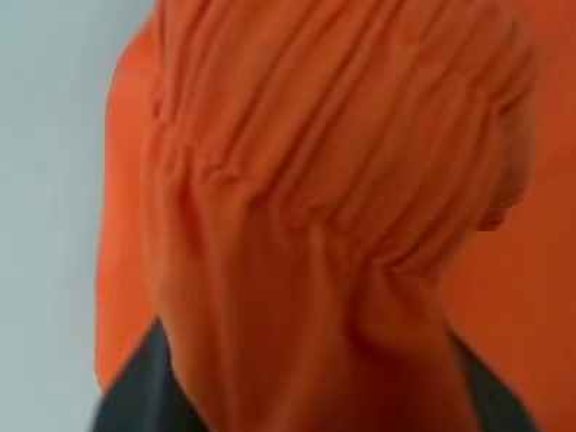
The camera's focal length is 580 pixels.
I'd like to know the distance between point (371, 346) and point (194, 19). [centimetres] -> 4.2 centimeters
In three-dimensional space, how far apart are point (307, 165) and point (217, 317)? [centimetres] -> 1.9 centimeters
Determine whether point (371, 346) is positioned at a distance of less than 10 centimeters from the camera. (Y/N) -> Y
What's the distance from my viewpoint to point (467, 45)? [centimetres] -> 7.1 centimeters
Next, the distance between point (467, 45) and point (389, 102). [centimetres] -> 1.3 centimeters
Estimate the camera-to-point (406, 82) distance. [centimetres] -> 6.8 centimeters
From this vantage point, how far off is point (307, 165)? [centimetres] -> 6.4 centimeters
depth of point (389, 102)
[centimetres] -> 6.7 centimeters
